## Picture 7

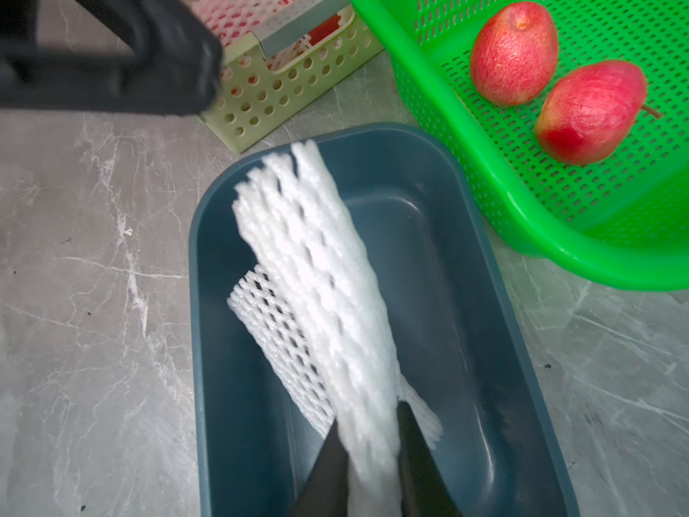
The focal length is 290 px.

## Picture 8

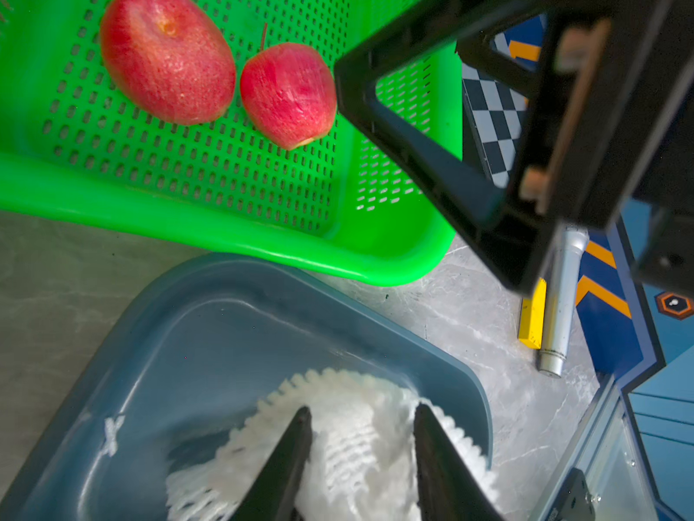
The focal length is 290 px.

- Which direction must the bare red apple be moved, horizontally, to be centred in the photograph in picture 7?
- left
